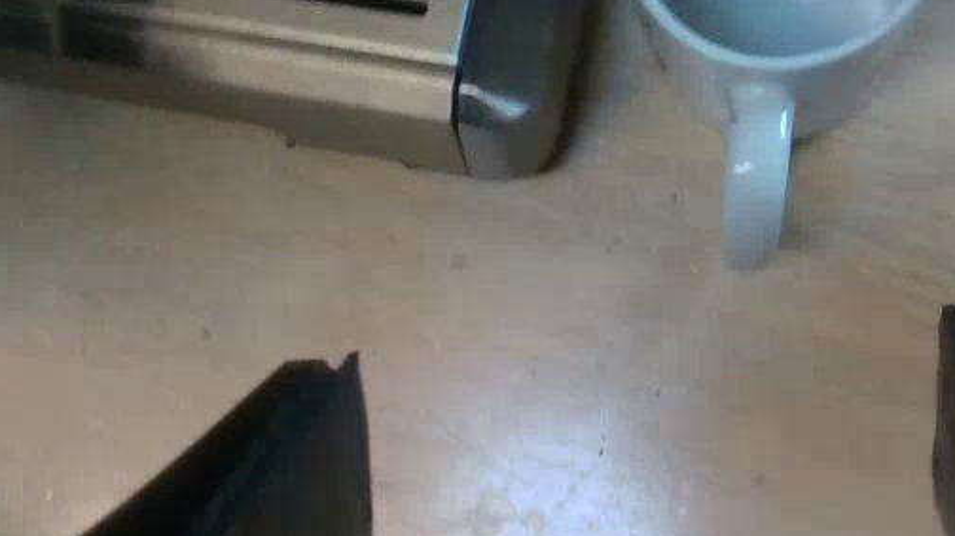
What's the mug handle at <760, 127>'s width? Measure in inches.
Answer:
About 0.6 inches, judging by the image.
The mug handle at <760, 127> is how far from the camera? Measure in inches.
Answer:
I'd estimate 11.3 inches.
